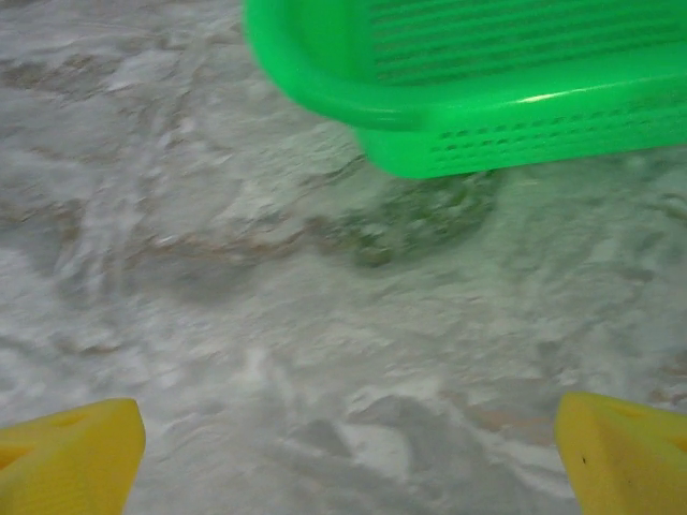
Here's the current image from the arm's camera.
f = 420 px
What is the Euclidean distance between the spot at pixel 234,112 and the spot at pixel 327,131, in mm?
About 65 millimeters.
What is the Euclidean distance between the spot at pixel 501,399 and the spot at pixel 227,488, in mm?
About 127 millimeters.
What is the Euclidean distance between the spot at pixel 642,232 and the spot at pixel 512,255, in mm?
About 62 millimeters.
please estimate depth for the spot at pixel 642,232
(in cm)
Approximately 19.8 centimeters.
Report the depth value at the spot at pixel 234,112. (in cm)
Depth: 26.6 centimeters.
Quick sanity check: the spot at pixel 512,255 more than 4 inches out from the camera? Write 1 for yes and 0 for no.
1
